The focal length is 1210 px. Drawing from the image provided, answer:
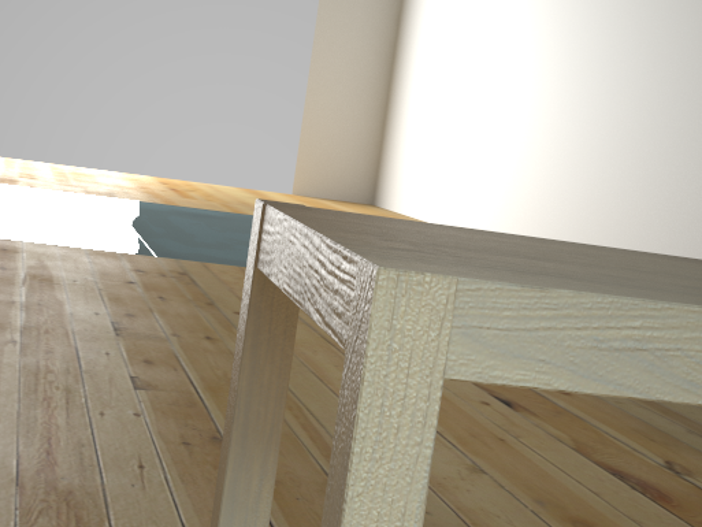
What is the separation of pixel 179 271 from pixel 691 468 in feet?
6.52

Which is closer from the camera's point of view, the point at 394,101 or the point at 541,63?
the point at 541,63

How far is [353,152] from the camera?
31.2ft

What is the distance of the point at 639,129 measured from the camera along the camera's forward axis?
227 inches

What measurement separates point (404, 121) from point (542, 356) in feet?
28.0

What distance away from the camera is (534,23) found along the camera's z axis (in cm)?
700

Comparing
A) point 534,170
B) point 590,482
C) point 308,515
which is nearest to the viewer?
point 308,515

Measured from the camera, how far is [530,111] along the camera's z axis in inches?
273

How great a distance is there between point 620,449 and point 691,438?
0.89 ft

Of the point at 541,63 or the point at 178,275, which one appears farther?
the point at 541,63

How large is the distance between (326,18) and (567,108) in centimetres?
327

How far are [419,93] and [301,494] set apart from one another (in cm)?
728

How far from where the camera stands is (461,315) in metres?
0.59

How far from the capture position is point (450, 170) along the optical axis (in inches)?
316

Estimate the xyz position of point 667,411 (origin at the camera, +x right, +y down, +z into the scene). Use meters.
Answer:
(0.68, 0.32, 2.77)

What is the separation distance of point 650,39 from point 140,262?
2.93m

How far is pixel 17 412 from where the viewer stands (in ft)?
6.17

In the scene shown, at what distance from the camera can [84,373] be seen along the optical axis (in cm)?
222

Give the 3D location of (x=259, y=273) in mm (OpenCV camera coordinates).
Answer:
(-71, 7, 935)

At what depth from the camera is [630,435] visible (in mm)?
2452

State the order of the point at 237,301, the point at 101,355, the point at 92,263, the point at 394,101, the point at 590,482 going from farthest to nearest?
the point at 394,101 > the point at 92,263 > the point at 237,301 > the point at 101,355 > the point at 590,482

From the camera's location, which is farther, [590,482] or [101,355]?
[101,355]

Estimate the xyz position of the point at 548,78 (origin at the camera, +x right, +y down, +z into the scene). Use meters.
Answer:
(1.08, -1.02, 6.75)
